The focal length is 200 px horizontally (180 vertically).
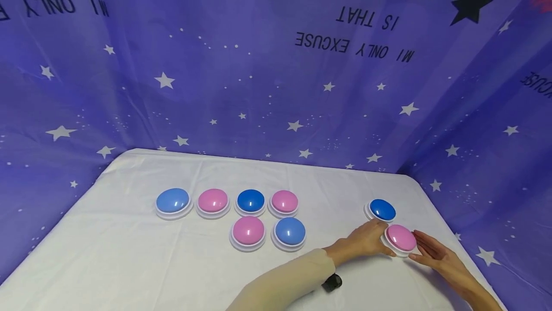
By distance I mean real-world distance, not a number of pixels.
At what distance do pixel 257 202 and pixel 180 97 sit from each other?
1.170ft

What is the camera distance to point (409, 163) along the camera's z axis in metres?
0.816

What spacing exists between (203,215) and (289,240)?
21.9 cm

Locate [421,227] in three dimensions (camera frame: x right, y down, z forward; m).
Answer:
(0.412, 0.228, 0.575)

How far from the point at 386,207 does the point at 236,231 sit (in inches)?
17.02

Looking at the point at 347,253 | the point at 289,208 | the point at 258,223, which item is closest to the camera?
the point at 347,253

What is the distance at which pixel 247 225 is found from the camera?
47.4 centimetres

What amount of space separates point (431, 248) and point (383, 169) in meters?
0.315

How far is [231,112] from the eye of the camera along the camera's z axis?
1.793 ft

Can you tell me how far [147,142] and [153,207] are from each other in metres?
0.244

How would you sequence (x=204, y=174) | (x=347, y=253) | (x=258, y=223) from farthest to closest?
(x=204, y=174)
(x=258, y=223)
(x=347, y=253)

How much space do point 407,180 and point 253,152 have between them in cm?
57.6

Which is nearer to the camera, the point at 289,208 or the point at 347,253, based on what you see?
the point at 347,253

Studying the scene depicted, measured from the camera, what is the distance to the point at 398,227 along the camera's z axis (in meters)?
0.534

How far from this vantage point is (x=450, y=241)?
56.5 cm

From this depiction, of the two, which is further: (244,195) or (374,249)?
(244,195)

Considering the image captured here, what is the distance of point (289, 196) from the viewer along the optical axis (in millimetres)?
557

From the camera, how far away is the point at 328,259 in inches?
14.96

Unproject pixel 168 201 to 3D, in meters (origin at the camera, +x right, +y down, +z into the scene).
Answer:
(-0.266, 0.124, 0.494)

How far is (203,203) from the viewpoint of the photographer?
1.665ft

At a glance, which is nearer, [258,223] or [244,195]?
[258,223]

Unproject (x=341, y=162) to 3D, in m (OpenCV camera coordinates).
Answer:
(0.226, 0.026, 0.712)

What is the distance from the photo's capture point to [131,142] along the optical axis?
61.7cm
